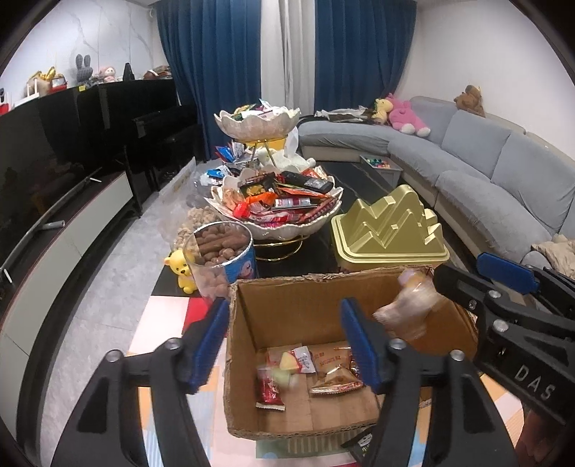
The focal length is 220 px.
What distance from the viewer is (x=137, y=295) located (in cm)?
86.6

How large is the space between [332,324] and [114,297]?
42.91 inches

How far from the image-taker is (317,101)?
2067 millimetres

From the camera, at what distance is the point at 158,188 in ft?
5.87

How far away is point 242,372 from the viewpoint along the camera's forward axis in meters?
0.17

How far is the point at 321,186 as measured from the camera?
1.439 feet

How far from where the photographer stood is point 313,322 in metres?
0.26

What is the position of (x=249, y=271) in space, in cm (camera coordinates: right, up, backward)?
(-4.7, -3.5, -28.3)

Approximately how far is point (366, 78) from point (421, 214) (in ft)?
8.29

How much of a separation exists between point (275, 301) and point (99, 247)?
141.2cm

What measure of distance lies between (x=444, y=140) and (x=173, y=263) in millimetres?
2162

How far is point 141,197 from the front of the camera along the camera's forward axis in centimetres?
153.3

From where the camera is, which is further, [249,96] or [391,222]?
[249,96]

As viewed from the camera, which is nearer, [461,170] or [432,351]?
[432,351]

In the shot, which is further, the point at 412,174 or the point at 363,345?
the point at 412,174

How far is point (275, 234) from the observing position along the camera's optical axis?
0.37 metres

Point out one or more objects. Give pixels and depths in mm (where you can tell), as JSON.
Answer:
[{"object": "blurred pale packet", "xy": [410, 305]}, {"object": "open cardboard box", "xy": [323, 406], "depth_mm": 222}]

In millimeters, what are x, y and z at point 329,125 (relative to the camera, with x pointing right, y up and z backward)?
(370, 995, -1636)
